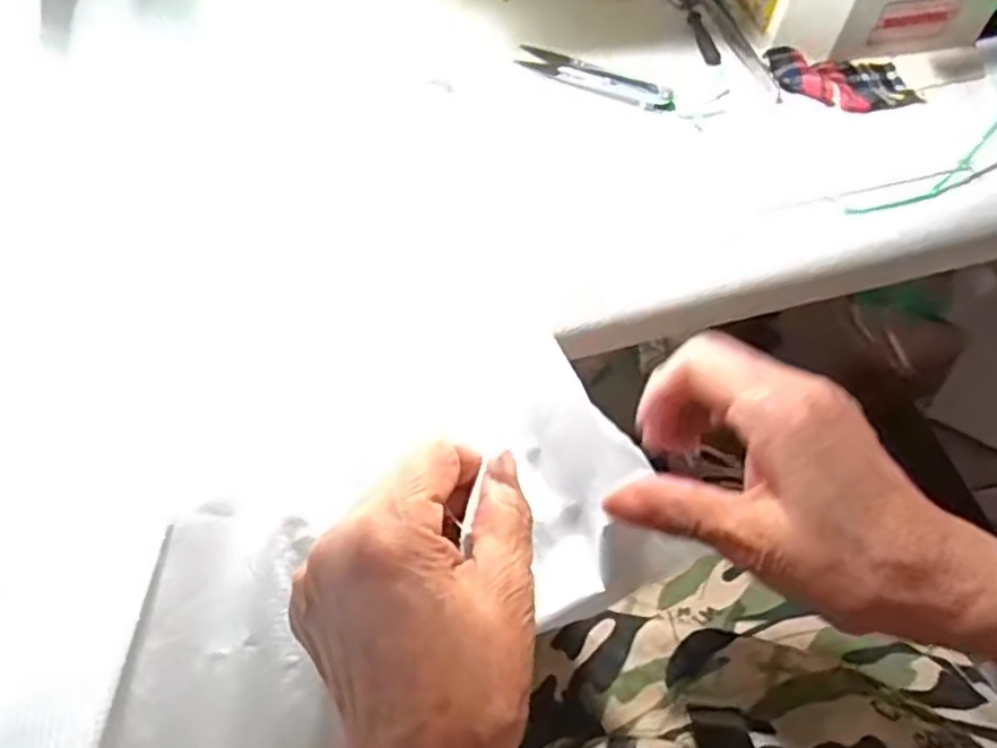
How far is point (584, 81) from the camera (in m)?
0.45
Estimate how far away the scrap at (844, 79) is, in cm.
46.7
